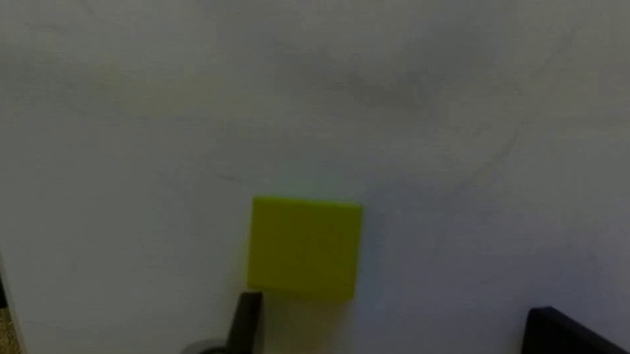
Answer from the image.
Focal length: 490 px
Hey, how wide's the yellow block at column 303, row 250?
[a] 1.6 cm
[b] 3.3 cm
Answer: b
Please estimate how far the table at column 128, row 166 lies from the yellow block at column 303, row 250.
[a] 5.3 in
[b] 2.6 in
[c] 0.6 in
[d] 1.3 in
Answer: b
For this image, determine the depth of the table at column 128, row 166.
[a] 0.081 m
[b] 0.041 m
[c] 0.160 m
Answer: c
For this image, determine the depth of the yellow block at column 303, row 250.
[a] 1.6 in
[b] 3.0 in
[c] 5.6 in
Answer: c
